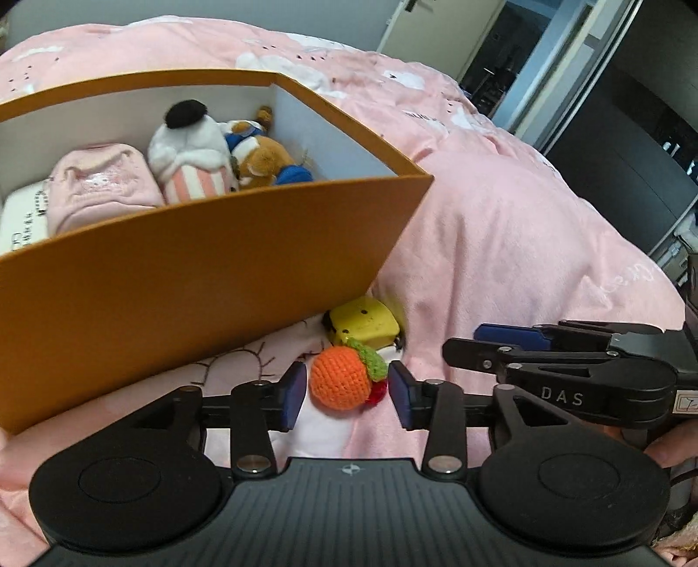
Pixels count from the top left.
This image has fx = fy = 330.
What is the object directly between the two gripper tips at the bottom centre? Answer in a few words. A crocheted orange fruit
the dark doorway at x=518, y=52 or the spot at x=107, y=133 nearer to camera
Use a full sentence. Of the dark doorway at x=518, y=52 and the spot at x=107, y=133, nearest the camera position is the spot at x=107, y=133.
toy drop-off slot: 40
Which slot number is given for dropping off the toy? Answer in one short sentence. The toy should go in slot 40.
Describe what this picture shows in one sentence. A black gripper reaches toward a few small items on a pink bedspread, next to a box holding soft toys.
How much farther away does the spot at x=316, y=350 sit than the spot at x=220, y=266? (Unit: mm) Use a full sentence. The additional distance from the camera to the spot at x=316, y=350, beyond the spot at x=220, y=266, is 93 mm.
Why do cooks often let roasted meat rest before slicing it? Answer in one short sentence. Resting helps the meat keep more of its juices when it is cut.
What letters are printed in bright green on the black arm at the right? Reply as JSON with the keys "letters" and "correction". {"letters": "DAS", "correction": "The letters are pale grey or white, not bright green."}
am i right that the spot at x=220, y=351 is further from camera than the spot at x=196, y=391
Reply YES or NO. YES
